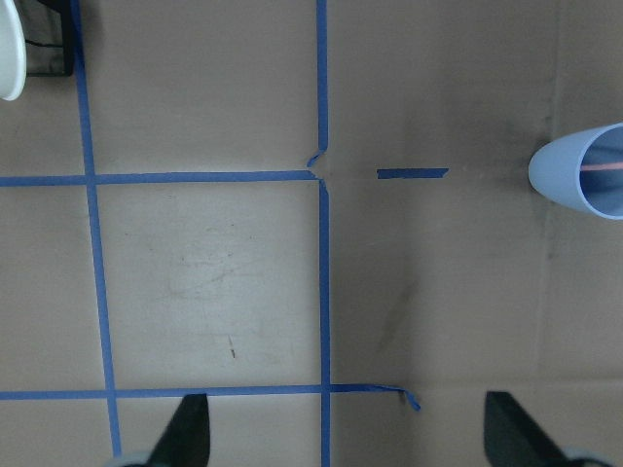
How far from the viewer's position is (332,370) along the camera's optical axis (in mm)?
505

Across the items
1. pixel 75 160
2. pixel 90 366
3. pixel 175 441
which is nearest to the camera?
pixel 175 441

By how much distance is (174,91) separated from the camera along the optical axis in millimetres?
450

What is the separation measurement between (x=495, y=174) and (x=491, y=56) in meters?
0.12

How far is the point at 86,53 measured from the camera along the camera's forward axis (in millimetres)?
442

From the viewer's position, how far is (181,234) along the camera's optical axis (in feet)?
1.56

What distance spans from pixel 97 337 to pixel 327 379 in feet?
0.84

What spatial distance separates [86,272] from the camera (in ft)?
1.57

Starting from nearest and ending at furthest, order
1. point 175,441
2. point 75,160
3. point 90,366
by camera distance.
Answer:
point 175,441 < point 75,160 < point 90,366

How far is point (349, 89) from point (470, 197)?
0.17 metres

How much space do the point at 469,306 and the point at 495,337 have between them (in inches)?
1.87

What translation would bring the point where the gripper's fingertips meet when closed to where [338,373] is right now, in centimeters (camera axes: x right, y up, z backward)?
(1.3, -9.9, -34.5)

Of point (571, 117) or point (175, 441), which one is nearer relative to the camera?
point (175, 441)

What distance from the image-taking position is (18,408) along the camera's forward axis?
19.89 inches

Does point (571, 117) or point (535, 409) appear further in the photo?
point (535, 409)

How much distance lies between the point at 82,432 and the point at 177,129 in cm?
36.0

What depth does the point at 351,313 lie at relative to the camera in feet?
1.62

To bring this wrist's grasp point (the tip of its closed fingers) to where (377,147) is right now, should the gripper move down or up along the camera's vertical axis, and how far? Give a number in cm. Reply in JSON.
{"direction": "up", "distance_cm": 14.7}

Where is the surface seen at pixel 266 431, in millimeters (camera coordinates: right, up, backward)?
(-57, -228, -516)

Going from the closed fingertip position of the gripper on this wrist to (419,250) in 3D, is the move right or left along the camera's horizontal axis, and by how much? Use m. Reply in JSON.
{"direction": "right", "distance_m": 0.099}

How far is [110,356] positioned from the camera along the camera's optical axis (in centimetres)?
49.7

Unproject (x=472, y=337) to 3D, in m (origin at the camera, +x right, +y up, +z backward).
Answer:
(0.175, -0.116, -0.501)

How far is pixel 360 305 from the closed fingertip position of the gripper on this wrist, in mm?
335

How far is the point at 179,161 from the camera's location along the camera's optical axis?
462 millimetres

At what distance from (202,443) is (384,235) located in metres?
0.36

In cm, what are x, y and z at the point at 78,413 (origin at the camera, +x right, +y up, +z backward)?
(-26.9, -20.5, -50.8)

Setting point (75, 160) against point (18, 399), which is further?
point (18, 399)
